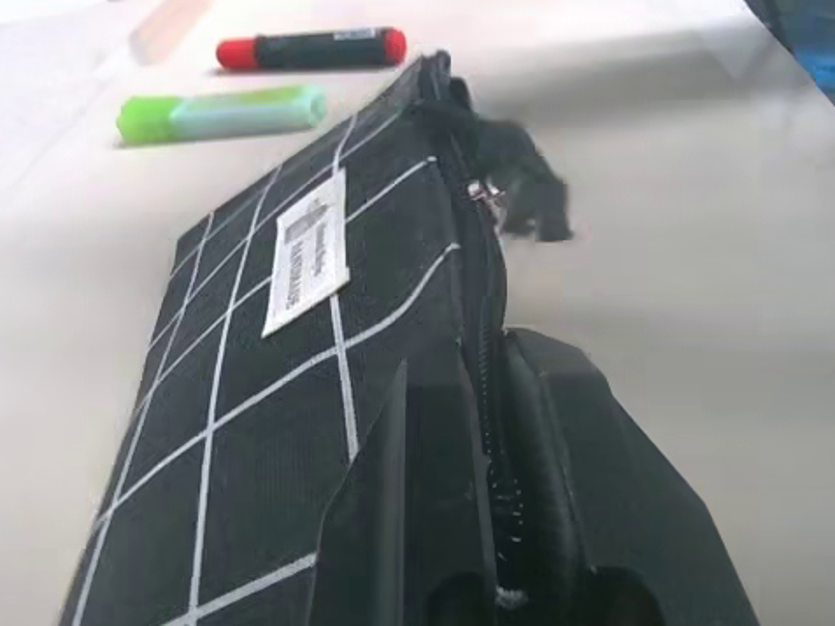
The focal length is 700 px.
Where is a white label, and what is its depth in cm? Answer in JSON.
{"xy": [304, 248], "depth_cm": 18.1}
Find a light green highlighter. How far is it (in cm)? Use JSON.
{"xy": [220, 113], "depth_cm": 38.7}
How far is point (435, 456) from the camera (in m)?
0.068
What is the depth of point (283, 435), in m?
0.139
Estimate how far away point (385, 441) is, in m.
0.071
